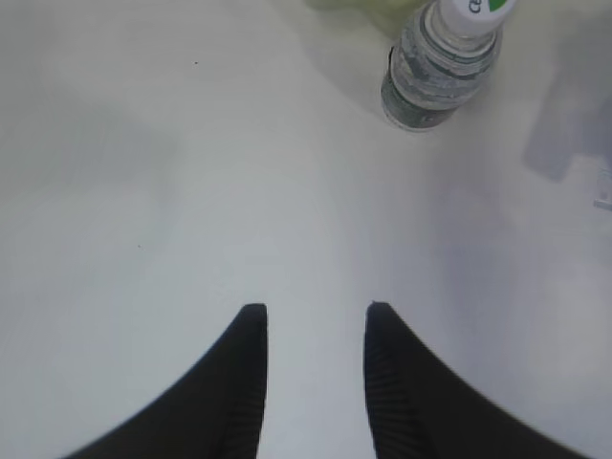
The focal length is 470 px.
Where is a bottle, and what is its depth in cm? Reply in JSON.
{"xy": [439, 62], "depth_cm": 25.5}
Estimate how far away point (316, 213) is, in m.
0.39
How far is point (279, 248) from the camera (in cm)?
39.3
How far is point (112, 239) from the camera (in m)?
0.41
